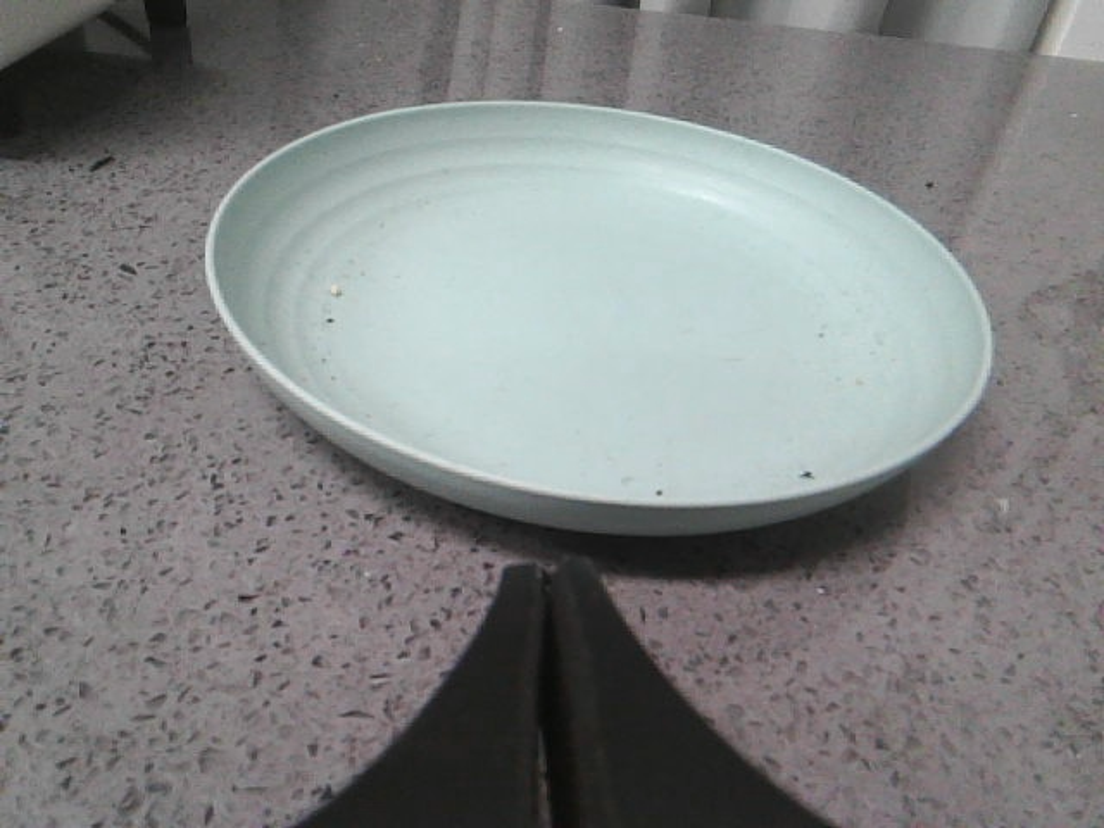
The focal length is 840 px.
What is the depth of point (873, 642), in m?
0.166
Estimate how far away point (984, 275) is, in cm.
29.4
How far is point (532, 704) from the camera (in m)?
0.079
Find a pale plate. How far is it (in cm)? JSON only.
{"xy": [595, 311], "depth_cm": 24.4}
